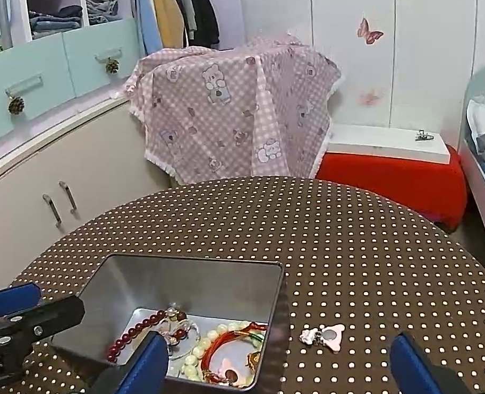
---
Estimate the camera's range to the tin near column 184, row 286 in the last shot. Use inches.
About 9.4 inches

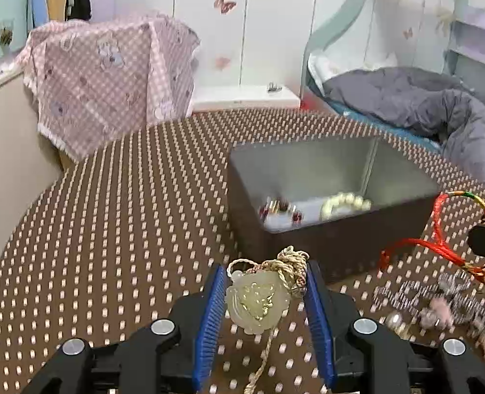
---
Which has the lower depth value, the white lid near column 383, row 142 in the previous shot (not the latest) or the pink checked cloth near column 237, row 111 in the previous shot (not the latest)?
The pink checked cloth

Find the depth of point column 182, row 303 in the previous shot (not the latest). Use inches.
About 9.9 inches

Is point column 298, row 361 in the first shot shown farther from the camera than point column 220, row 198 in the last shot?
No

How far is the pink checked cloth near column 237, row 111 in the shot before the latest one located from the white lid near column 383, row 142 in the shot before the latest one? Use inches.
About 28.1 inches

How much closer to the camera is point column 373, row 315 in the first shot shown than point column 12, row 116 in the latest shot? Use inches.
18.1 inches

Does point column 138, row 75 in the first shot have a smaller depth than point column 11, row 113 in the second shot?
No

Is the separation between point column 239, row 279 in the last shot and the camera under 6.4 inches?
Yes

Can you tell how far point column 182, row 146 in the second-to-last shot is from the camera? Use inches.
About 45.2 inches

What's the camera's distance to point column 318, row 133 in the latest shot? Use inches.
About 15.9 inches

